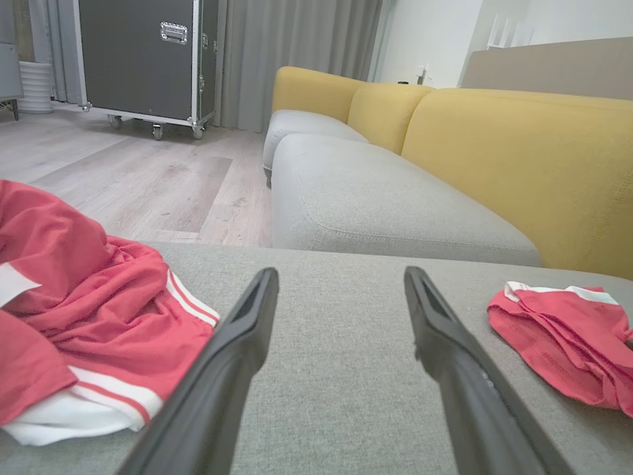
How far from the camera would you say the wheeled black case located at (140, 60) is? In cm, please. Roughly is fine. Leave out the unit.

216

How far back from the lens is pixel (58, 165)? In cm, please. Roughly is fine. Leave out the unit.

161

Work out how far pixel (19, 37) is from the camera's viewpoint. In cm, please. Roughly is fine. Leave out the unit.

237

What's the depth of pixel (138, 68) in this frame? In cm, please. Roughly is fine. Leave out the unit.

218

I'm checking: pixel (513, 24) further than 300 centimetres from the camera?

no

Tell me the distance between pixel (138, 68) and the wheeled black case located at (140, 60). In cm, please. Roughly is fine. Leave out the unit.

5

